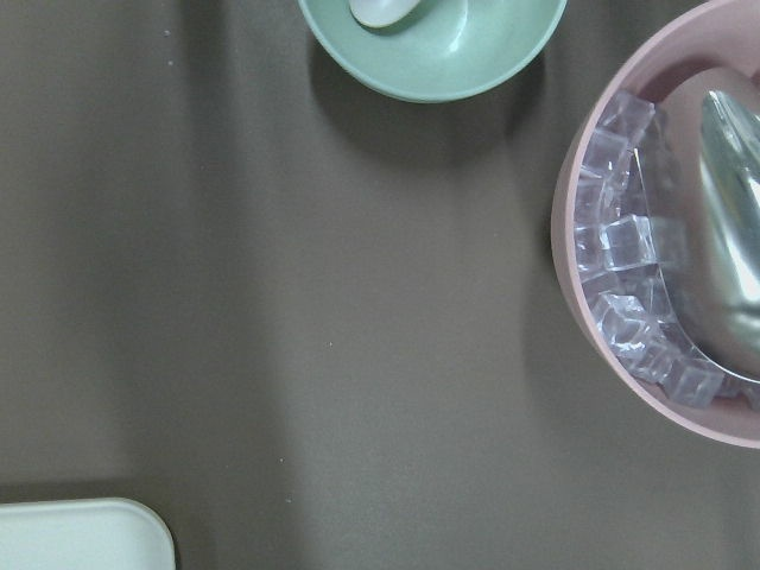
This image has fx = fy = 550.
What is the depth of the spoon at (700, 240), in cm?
26.3
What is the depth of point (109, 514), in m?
0.319
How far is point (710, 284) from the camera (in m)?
0.252
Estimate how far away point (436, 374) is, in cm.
32.7
